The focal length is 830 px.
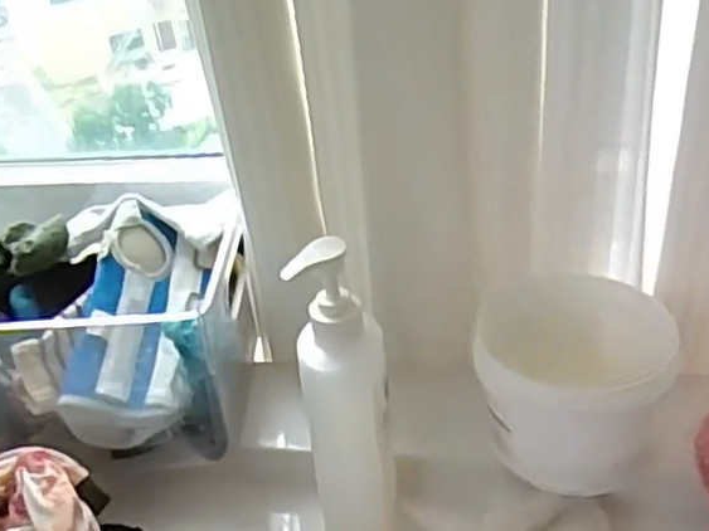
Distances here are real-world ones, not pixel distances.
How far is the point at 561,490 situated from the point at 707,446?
0.100 m

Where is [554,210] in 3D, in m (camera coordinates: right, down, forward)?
(0.138, -0.038, 0.575)

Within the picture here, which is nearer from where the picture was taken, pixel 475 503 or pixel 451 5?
pixel 451 5

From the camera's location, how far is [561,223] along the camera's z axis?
0.580m

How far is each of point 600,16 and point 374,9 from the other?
0.128 metres

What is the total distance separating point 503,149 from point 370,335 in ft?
0.514

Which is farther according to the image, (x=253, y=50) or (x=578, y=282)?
(x=578, y=282)

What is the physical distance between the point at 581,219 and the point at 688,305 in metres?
0.108

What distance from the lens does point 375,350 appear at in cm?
51.1

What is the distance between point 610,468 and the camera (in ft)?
1.902

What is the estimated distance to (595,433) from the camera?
58.1 cm

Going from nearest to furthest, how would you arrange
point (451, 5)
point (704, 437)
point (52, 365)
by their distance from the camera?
point (451, 5) < point (704, 437) < point (52, 365)

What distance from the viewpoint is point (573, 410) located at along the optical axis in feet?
1.904

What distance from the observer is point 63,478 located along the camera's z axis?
540mm

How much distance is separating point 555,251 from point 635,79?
0.138m

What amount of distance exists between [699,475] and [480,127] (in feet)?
0.911

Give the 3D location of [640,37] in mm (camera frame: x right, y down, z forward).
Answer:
(166, -132, 485)

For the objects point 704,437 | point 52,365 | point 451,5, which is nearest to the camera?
point 451,5

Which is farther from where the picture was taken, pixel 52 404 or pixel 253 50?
pixel 52 404

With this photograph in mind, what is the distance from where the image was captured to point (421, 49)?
51.3 cm

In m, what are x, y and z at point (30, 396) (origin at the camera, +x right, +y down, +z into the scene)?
(-0.230, 0.094, 0.592)

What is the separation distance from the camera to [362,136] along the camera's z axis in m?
0.552

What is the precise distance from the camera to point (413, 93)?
53.2 cm
